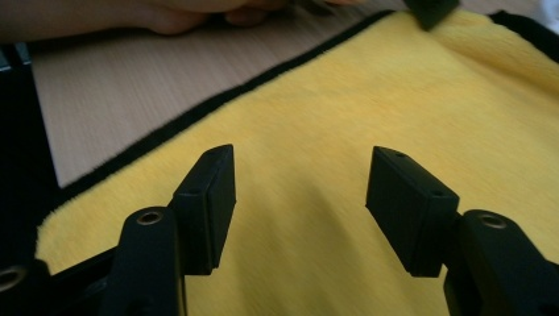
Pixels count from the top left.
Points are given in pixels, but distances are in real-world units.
distance from the spot at pixel [198, 92] to the spot at pixel [531, 203]? Roughly is fine.
0.18 metres.

Find the depth of the spot at pixel [459, 80]. Roughly is fine.
0.18 metres.

The spot at pixel [83, 223] or the spot at pixel [198, 92]: which one is nearer the camera?
The spot at pixel [83, 223].

Work out how far the spot at pixel [59, 179] is from the camera's viewpoint. Roughly is fine.
0.13 metres.

Please report the distance between the lens and the spot at pixel [531, 203]. Roughly is fine.
0.14 metres.

